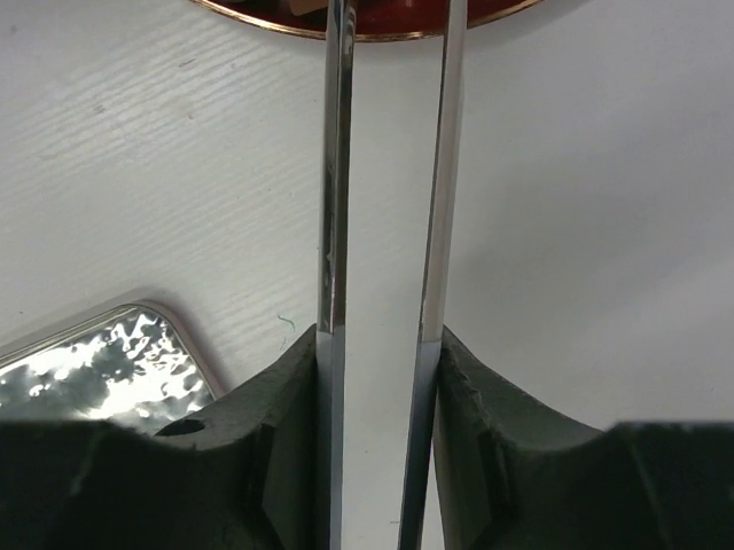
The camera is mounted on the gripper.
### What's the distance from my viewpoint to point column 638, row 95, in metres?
0.211 metres

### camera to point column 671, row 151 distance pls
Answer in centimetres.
21.8 centimetres

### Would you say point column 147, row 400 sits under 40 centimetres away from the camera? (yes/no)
Yes

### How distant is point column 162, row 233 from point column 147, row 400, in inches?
3.4 inches

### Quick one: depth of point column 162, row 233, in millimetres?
232 millimetres

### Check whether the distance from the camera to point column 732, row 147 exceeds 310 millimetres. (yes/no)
No

